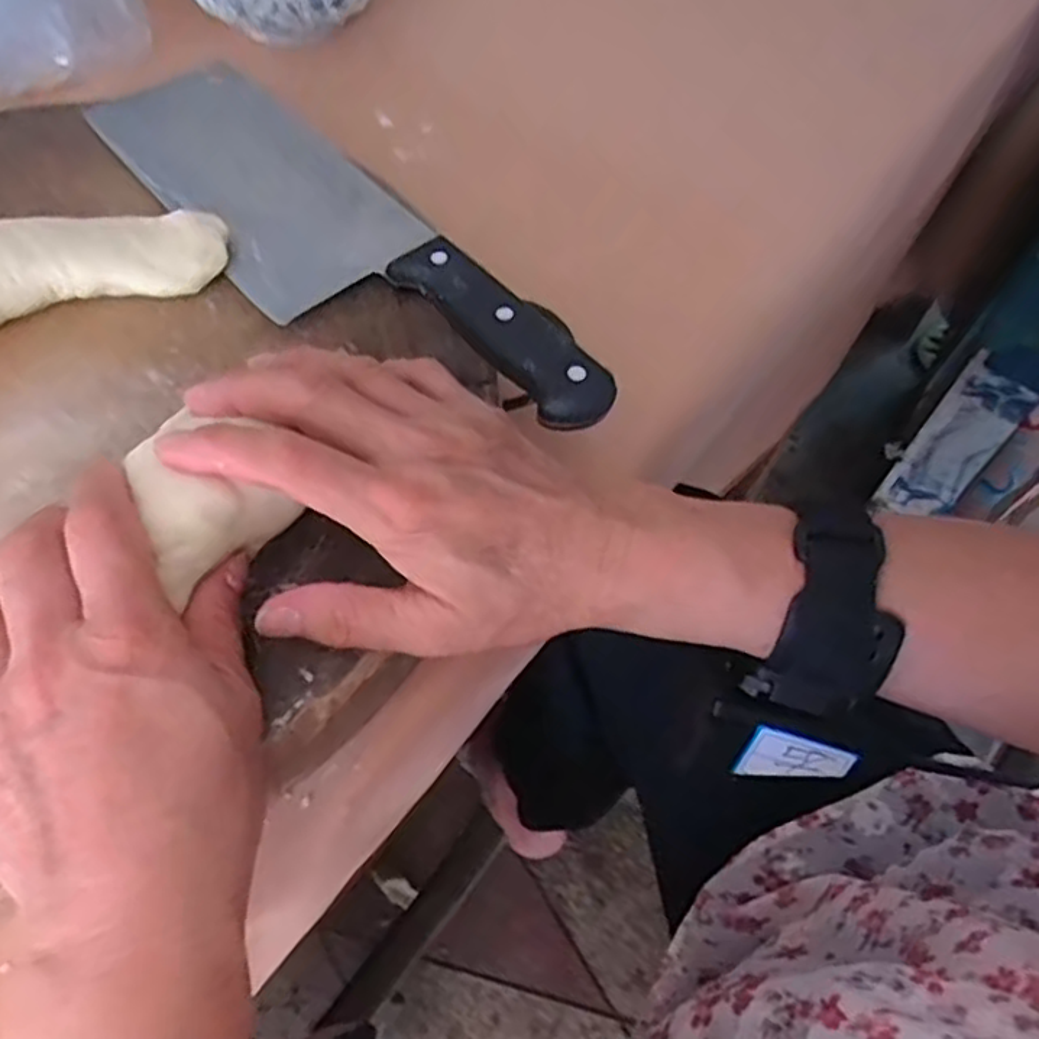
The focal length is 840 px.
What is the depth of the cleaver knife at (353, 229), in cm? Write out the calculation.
Edges: (127, 97), (562, 431)
Physical span across the view: about 23.4 cm
Span in the image = sqrt((562 - 127)^2 + (431 - 97)^2) = 548 px
Depth = focal length * physical span / span in the image = 840 * 23.4 / 548 = 35.9 cm
